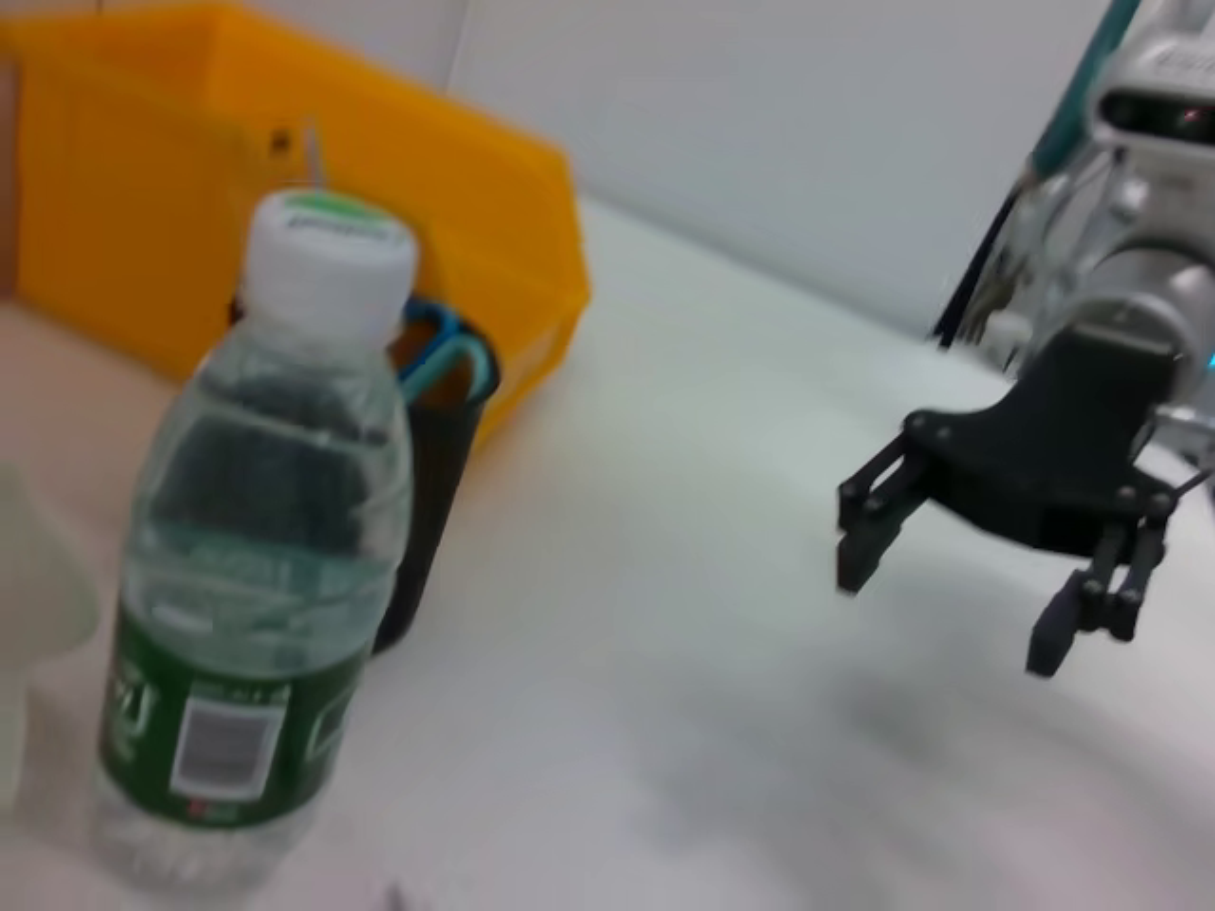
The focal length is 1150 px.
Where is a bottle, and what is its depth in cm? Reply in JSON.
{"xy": [268, 536], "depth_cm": 24.2}
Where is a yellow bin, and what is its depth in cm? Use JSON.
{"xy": [162, 118], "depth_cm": 42.2}
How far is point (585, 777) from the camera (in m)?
0.370
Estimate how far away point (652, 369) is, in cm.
64.5
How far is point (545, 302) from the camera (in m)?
0.535
